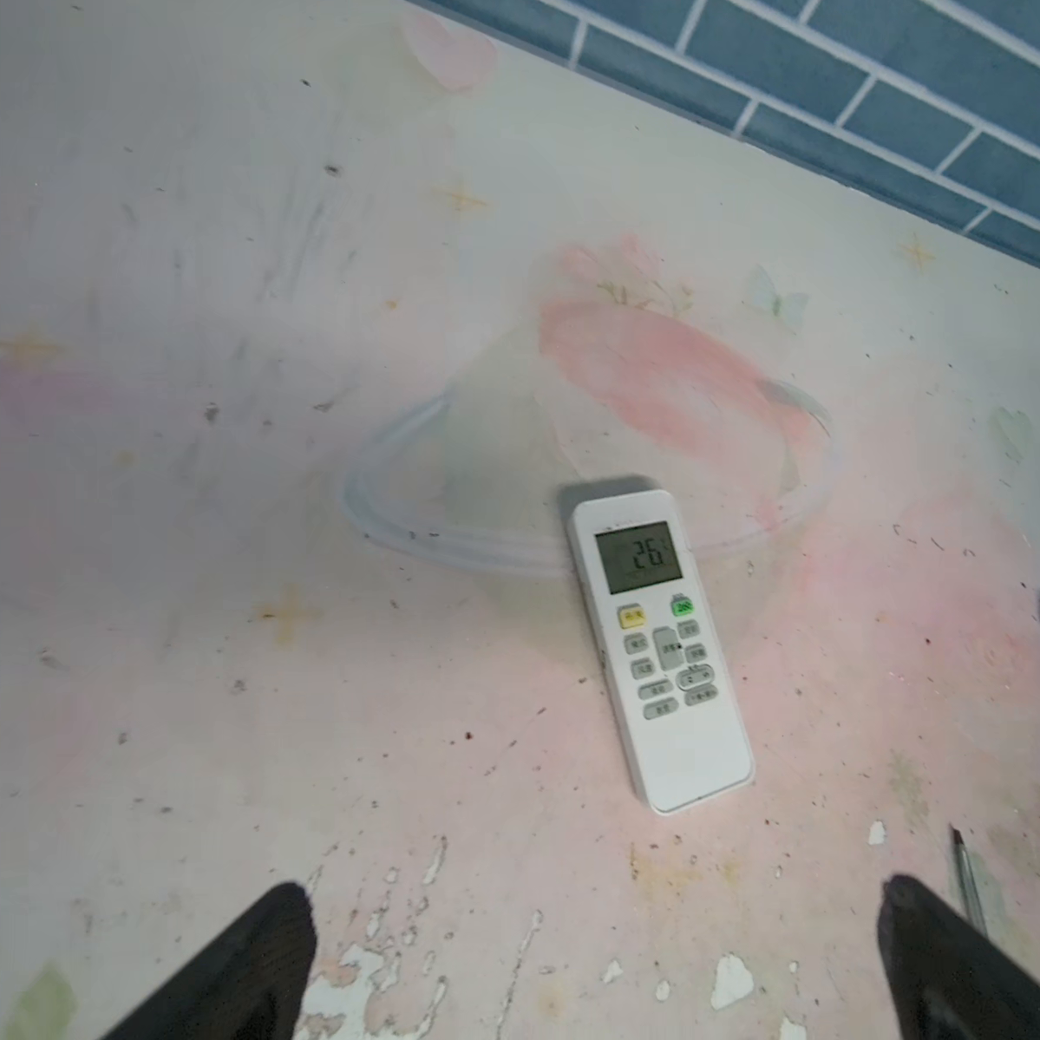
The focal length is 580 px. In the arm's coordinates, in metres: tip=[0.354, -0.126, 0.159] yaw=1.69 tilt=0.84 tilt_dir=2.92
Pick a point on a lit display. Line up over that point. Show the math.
Lit display: pixel (640, 559)
Going straight down, the gripper lands at: (451, 827)
Offset right in the picture ≈ 0.077 m
Offset up in the picture ≈ 0.105 m
Picture right, in the arm's axes = (cos(yaw), sin(yaw)) = (cos(1.69), sin(1.69)) = (-0.119, 0.993)
Picture up, in the arm's axes = (-sin(yaw), cos(yaw)) = (-0.993, -0.119)
Move = offset right × picture right + offset up × picture up = 0.077 × (-0.119, 0.993) + 0.105 × (-0.993, -0.119) = (-0.113, 0.064) m
New position = tip + move = (0.354, -0.126) + (-0.113, 0.064) = (0.241, -0.062) m
Distance to move = √((-0.113)² + 0.064²) = 0.130 m
Already lined up (within 0.02 m)? 0.130 ≥ 0.02, so no
